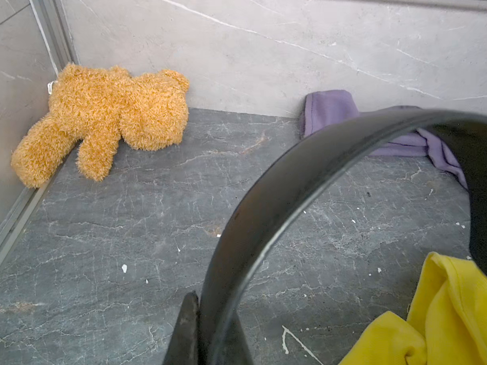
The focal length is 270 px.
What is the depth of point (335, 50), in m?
0.480
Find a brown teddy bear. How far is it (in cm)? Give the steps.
Pixel: (106, 107)
Edges: (34, 124), (182, 132)
Span in pixels = sqrt((182 - 34)^2 + (132 - 124)^2) = 148 px
True span: about 23.7 cm
Depth = focal length * true span / span in pixels = 270 * 23.7 / 148 = 43.2 cm
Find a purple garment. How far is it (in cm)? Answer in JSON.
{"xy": [330, 107], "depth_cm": 49.9}
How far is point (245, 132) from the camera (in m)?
0.519
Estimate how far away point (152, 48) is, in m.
0.507
